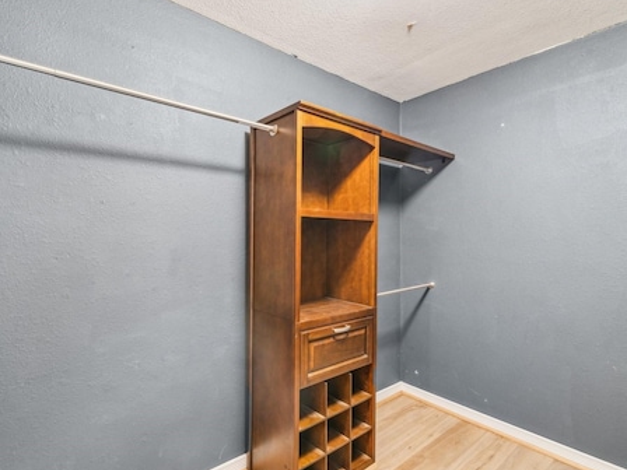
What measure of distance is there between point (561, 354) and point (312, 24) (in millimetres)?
2235

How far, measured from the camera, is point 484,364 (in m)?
2.15

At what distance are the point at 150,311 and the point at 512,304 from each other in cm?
207

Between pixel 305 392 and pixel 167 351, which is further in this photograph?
pixel 305 392

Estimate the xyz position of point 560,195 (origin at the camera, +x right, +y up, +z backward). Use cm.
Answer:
(137, 22, -190)

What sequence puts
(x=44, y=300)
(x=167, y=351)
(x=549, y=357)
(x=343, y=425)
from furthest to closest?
1. (x=549, y=357)
2. (x=343, y=425)
3. (x=167, y=351)
4. (x=44, y=300)

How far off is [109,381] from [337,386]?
1.07 meters

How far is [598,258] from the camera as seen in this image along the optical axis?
1.78 m

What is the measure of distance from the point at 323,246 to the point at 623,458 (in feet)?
6.02

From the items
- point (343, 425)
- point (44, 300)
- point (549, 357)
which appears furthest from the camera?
point (549, 357)

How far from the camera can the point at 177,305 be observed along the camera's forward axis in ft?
4.59

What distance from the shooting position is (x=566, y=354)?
186 cm

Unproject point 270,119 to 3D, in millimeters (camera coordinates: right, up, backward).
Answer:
(-215, 543, -1493)

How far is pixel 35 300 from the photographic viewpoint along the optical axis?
1.06 m

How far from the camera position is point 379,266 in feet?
7.96

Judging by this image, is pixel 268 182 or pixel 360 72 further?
pixel 360 72

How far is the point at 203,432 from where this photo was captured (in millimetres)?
1466

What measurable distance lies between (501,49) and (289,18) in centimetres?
126

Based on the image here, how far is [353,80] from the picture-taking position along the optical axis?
2232mm

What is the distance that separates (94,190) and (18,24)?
0.61 m

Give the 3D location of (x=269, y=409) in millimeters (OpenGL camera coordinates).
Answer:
(-222, -832, -1475)

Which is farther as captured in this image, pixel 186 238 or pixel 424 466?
pixel 424 466

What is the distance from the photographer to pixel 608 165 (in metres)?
1.76
